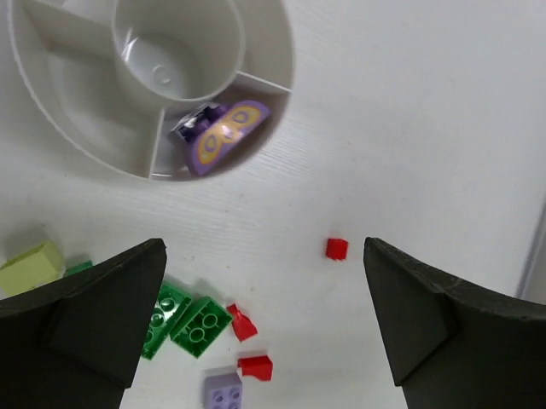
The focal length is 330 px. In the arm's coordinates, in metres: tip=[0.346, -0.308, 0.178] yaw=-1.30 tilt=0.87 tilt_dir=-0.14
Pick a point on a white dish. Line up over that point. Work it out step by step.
White dish: pixel (280, 60)
Spot straight below the gripper: (191, 209)
Error right in the image: about 0.042 m
Error up in the image: about 0.106 m
Image right, in the arm's axes = (cos(yaw), sin(yaw)) = (cos(-1.30), sin(-1.30)) = (0.267, -0.964)
Image up, in the arm's axes = (-sin(yaw), cos(yaw)) = (0.964, 0.267)
Move = error right * image right + error up * image up = 0.042 * (0.267, -0.964) + 0.106 * (0.964, 0.267) = (0.113, -0.012) m
Target = tip + move = (0.346, -0.308) + (0.113, -0.012) = (0.459, -0.320) m
Length of the move = sqrt(0.113^2 + (-0.012)^2) = 0.114 m
Lined up before the move (within 0.02 m)? 0.114 >= 0.02, so no
